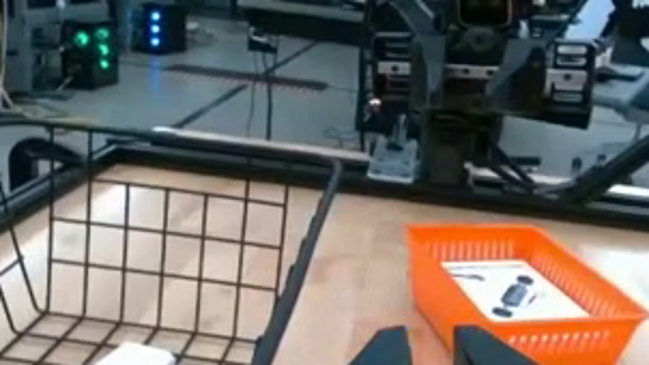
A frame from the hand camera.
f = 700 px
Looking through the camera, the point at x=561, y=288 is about 48.0 centimetres away.
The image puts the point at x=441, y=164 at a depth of 74.1 centimetres.
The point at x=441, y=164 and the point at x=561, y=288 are 28.1 centimetres apart.
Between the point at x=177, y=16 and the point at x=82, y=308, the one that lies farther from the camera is the point at x=177, y=16.
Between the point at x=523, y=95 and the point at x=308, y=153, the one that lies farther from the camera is the point at x=308, y=153.
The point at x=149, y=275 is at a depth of 52.3 centimetres.
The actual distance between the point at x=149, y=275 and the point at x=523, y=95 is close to 31.6 centimetres.
